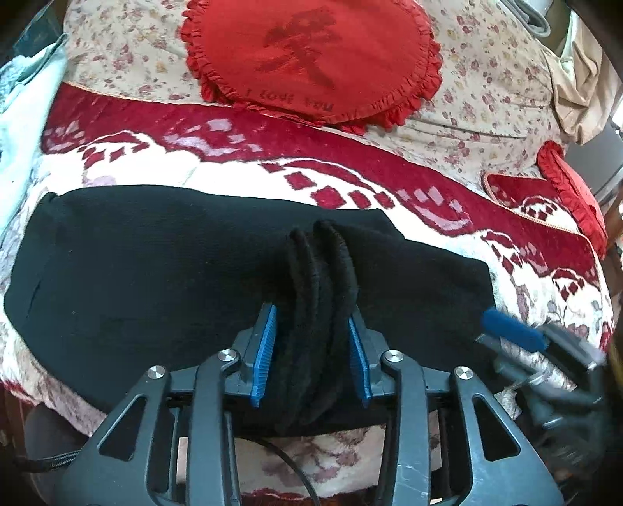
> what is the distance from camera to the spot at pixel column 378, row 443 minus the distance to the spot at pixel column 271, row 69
-13.1 cm
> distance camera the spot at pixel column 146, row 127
20.6 cm
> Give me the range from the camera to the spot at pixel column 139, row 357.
9.4 cm
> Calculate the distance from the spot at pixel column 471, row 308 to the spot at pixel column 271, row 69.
37.3 cm
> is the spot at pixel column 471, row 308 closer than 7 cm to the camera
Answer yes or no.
No
